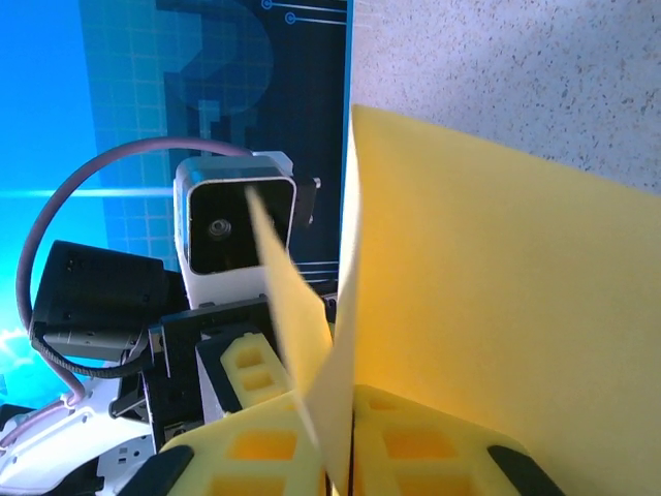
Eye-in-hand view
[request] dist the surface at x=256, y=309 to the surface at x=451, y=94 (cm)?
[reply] 29.3 centimeters.
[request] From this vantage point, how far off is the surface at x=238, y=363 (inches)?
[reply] 5.6 inches.
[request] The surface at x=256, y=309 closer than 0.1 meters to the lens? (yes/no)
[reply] No.
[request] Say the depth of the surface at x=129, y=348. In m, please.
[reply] 0.220 meters.
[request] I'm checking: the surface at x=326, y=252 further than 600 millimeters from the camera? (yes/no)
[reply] Yes.
